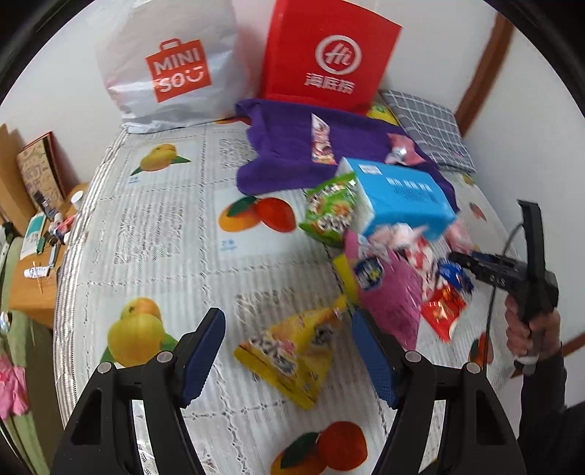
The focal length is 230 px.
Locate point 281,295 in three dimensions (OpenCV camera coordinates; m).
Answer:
(-0.006, 0.036, 0.194)

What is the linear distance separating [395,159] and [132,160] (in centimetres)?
42.2

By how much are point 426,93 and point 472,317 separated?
0.65 meters

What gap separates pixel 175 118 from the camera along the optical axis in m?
0.29

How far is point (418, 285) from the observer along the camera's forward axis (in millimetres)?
167

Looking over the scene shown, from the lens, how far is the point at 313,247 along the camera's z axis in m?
0.23

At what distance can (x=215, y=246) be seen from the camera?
0.21 m

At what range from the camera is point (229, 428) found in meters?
0.13

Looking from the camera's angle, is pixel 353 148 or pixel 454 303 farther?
pixel 353 148

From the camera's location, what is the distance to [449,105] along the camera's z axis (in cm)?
49.6

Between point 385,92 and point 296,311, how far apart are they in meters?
0.55

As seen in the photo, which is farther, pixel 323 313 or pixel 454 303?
pixel 454 303

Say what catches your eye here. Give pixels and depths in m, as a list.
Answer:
- yellow snack packet (292, 350): 0.131 m
- fruit-print cloth (164, 234): 0.201 m

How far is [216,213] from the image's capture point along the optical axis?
0.23 metres

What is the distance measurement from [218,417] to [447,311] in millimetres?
240

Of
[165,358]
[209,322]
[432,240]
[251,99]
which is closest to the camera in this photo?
[165,358]

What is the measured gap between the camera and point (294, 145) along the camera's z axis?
32.0 centimetres

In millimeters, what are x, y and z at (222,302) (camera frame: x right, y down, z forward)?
(-55, 41, 179)
